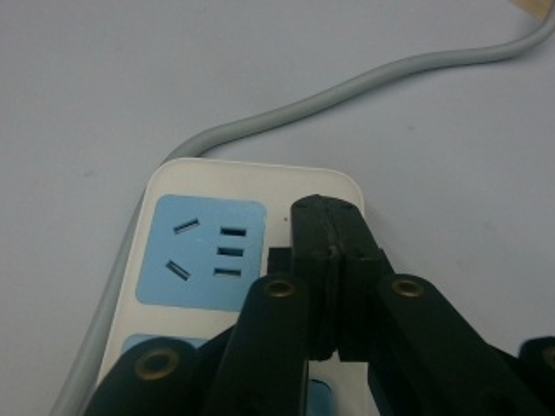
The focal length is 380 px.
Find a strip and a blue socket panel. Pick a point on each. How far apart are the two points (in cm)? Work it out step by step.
Strip: pixel (250, 182), depth ≈ 11.8 cm
Blue socket panel: pixel (203, 252), depth ≈ 10.9 cm
Offset in the image plane ≈ 2.4 cm
Depth offset = 11.8 - 10.9 = 0.9 cm
Straight-line distance = √(offset in the image plane² + depth offset²) = √(2.4² + 0.9²) = 2.6 cm
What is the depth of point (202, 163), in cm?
12.0
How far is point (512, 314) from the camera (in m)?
0.134
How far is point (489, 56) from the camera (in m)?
0.177
